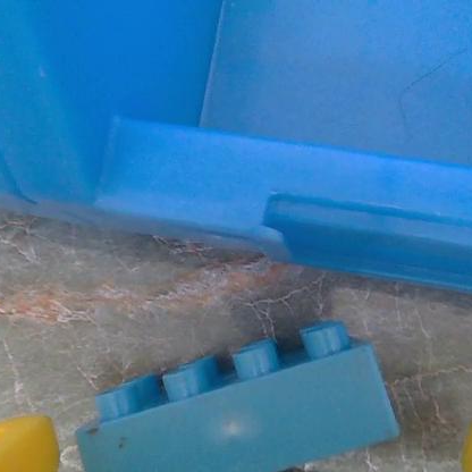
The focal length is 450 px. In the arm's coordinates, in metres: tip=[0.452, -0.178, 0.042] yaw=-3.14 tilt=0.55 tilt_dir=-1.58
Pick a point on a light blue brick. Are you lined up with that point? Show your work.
Light blue brick: at (237, 436)
Spot straight below the gripper: (258, 438)
Error right in the image ~ -0.004 m
Error up in the image ~ 0.002 m
Image right, in the arm's axes = (cos(yaw), sin(yaw)) = (cos(-3.14), sin(-3.14)) = (-1.000, -0.002)
Image up, in the arm's axes = (-sin(yaw), cos(yaw)) = (0.002, -1.000)
Move = error right * image right + error up * image up = -0.004 * (-1.000, -0.002) + 0.002 * (0.002, -1.000) = (0.004, -0.002) m
New position = tip + move = (0.452, -0.178) + (0.004, -0.002) = (0.456, -0.180) m
Length of the move = sqrt(0.004**2 + (-0.002)**2) = 0.004 m
Lined up (within 0.02 m)? 0.004 < 0.02, so yes
